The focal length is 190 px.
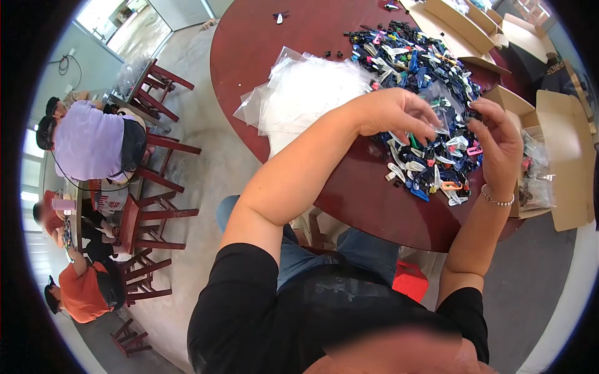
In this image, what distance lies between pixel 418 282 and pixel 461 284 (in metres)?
0.74

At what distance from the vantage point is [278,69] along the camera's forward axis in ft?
1.07

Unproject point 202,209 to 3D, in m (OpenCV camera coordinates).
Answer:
(-0.809, 0.158, 1.196)

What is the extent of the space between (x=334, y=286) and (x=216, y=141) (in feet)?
4.42

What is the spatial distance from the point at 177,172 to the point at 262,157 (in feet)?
4.42

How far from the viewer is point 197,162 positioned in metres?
1.23

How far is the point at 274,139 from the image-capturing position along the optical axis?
0.33 meters

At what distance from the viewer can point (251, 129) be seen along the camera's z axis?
33.4cm

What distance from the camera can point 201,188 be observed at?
1214 millimetres

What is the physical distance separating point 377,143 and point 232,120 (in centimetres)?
28.2

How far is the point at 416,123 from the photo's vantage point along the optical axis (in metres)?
0.22

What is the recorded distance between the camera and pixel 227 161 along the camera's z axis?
4.051 feet

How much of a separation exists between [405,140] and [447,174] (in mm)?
127

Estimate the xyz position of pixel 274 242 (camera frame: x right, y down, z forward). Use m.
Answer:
(-0.061, 0.080, 0.269)

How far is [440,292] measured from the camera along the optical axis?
0.28m

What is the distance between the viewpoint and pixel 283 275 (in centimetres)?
50.8

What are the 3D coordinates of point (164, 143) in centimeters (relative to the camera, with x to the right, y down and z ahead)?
(-101.1, -28.9, 95.8)
